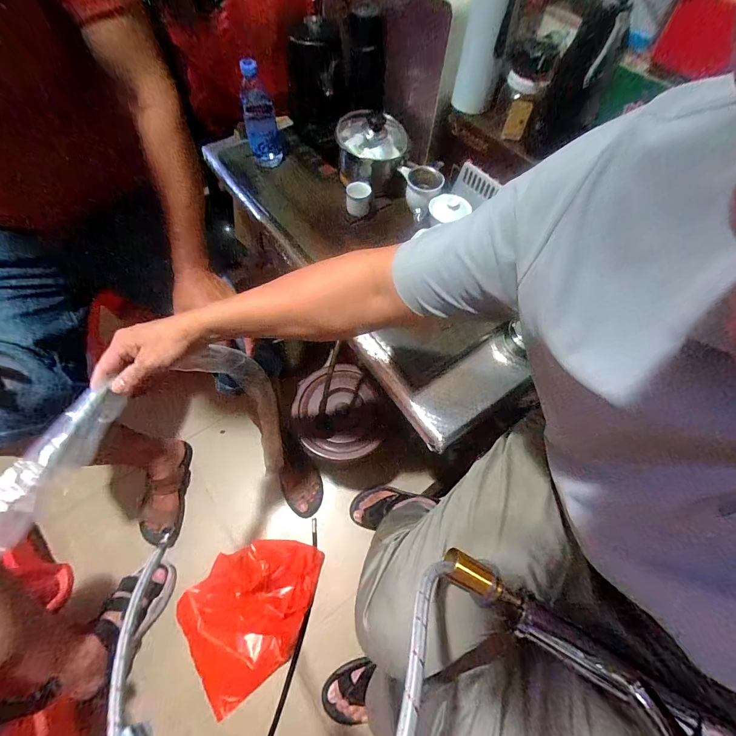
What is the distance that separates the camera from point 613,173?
204 millimetres

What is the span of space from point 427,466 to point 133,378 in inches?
30.05

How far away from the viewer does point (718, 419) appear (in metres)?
0.18

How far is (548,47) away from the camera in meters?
0.59

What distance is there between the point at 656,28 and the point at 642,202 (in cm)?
52.4

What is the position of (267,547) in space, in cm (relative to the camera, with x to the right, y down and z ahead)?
(-23.5, 41.8, 82.0)

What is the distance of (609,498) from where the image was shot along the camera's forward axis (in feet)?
0.95

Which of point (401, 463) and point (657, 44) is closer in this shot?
point (657, 44)

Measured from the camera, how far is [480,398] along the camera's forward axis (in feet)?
2.08

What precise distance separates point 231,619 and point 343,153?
1.01 m

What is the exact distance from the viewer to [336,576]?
2.954ft

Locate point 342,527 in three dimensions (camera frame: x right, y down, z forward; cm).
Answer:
(-6.8, 43.1, 95.3)

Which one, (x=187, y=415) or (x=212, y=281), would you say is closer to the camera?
(x=212, y=281)

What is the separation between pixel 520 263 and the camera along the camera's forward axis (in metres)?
0.26

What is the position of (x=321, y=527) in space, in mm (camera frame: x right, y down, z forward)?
(-124, 425, 941)

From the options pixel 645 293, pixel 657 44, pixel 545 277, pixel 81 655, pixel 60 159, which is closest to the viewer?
pixel 645 293

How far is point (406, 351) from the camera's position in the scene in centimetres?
61.8

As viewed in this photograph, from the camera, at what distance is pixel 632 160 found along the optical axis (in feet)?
0.65

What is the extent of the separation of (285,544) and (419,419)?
498 mm

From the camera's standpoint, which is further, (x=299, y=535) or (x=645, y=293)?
(x=299, y=535)

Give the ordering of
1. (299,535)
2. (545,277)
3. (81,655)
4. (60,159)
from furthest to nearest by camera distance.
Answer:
(299,535)
(81,655)
(60,159)
(545,277)

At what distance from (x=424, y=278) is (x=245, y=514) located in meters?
0.93

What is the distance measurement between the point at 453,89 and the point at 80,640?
1.31 meters
